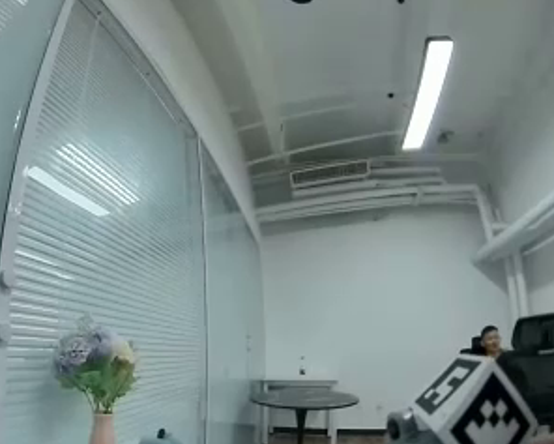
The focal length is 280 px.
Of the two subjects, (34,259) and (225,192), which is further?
(225,192)

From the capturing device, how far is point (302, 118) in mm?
3436

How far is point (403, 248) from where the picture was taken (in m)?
3.807

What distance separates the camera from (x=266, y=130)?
347.1 centimetres

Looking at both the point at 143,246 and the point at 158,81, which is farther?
the point at 158,81

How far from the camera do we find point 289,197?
4040 mm

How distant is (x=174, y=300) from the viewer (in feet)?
3.390

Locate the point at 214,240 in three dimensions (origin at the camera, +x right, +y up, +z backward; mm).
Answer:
(-372, -106, -1741)

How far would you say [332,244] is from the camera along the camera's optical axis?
12.706 ft

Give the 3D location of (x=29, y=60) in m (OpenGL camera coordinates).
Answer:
(-0.535, 0.457, -0.514)

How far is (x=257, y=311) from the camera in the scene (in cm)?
294.9

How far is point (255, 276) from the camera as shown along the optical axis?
312.9 cm

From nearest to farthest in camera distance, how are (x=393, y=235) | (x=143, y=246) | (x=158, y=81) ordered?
(x=143, y=246) → (x=158, y=81) → (x=393, y=235)

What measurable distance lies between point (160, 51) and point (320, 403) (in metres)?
2.396

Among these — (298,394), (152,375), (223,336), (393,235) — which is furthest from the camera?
(393,235)

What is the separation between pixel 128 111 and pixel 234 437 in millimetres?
2015

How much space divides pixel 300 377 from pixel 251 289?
127.0 cm

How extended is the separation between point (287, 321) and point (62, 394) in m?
3.182

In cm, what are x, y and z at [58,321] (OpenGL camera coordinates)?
(-43.5, -18.8, -43.3)

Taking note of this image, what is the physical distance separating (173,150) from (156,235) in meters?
0.546

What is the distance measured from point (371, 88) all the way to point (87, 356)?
3513 millimetres

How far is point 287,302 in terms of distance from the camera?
11.540 feet

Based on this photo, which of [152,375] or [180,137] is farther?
[180,137]
